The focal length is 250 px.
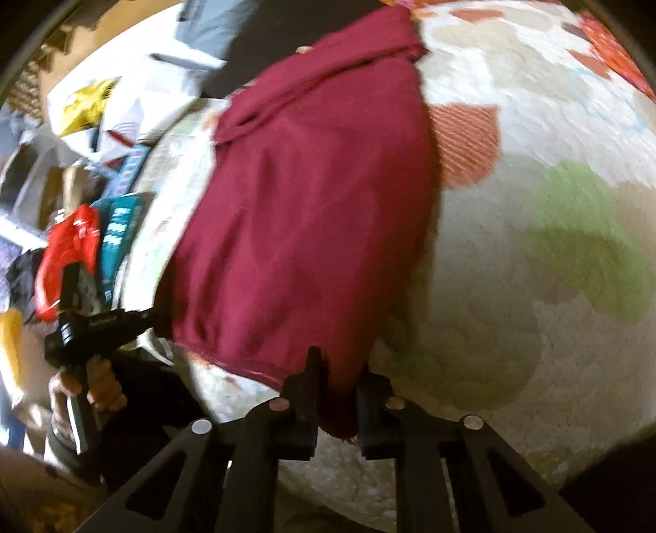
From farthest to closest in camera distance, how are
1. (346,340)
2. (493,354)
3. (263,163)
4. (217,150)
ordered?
1. (217,150)
2. (263,163)
3. (346,340)
4. (493,354)

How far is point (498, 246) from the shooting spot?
4.05 inches

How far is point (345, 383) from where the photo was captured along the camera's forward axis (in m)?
0.104

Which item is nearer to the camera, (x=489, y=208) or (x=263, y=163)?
(x=489, y=208)

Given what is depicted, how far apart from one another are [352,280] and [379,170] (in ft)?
0.241

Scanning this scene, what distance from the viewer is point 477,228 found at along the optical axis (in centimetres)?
11.2

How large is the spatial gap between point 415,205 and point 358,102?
139mm

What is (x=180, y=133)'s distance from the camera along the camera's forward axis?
61.2 cm

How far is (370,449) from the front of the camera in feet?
0.213

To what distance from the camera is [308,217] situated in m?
0.166

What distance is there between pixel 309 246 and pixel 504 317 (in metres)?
0.117

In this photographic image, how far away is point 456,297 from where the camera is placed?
0.361 ft

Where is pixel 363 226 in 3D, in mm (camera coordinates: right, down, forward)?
(19, -36, 139)

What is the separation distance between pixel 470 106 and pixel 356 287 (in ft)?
0.527

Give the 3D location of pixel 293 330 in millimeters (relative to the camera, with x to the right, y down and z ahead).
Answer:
(-22, 24, 154)

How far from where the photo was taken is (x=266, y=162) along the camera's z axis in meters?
0.226

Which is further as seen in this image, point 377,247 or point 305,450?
point 377,247
